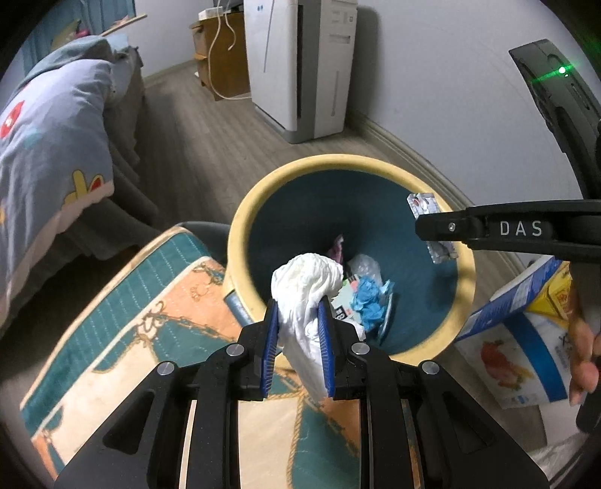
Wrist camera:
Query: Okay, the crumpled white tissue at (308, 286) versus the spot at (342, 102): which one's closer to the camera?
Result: the crumpled white tissue at (308, 286)
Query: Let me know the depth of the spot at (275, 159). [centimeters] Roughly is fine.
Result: 70 cm
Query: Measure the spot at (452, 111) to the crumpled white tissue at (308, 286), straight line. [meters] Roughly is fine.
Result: 0.64 m
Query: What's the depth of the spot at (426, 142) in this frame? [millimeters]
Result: 573 mm
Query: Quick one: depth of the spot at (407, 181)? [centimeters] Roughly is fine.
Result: 27 cm
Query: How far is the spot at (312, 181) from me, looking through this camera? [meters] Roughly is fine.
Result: 0.29 m
